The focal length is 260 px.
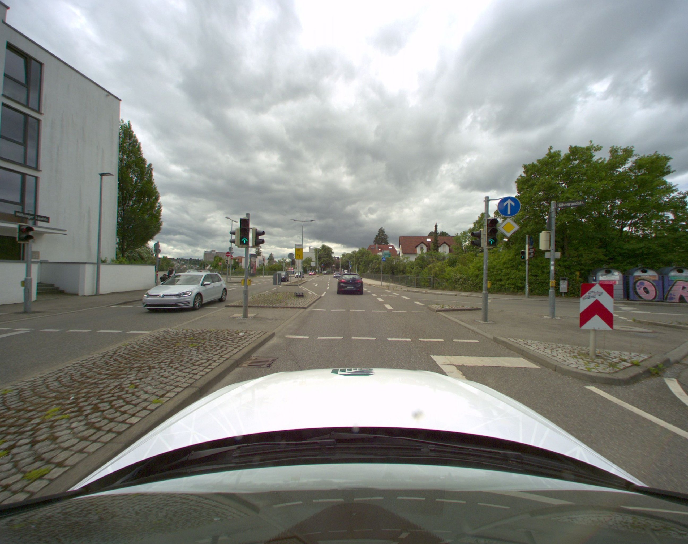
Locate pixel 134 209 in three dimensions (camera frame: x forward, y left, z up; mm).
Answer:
(17565, 14591, 4088)

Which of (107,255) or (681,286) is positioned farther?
(107,255)

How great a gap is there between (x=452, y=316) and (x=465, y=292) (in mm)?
10693

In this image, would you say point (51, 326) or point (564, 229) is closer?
point (51, 326)

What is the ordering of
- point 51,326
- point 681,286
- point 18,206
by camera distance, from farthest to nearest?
1. point 18,206
2. point 681,286
3. point 51,326

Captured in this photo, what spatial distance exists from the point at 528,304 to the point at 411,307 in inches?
253

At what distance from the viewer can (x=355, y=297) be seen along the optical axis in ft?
49.2

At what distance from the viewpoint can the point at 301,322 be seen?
25.0 ft

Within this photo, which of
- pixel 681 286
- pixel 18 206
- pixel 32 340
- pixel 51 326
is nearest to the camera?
pixel 32 340

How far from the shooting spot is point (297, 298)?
12.5m

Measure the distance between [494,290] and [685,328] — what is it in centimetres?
1101

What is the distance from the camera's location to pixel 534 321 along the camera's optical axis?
777 centimetres

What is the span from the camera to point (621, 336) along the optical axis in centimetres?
589

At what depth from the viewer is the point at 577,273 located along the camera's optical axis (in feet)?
49.1

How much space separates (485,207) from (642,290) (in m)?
11.6

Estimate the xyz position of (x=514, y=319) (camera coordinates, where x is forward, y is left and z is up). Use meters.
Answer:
(7.96, -5.13, -1.51)

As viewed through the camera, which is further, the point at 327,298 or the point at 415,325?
the point at 327,298

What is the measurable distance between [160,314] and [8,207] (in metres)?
13.9

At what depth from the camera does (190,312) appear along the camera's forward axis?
30.2 feet

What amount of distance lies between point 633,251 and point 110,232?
101 ft

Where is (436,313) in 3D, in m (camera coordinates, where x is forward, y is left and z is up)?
(9.57, -3.25, -1.56)

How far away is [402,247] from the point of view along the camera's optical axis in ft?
224

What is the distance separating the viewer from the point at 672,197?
12.9 meters
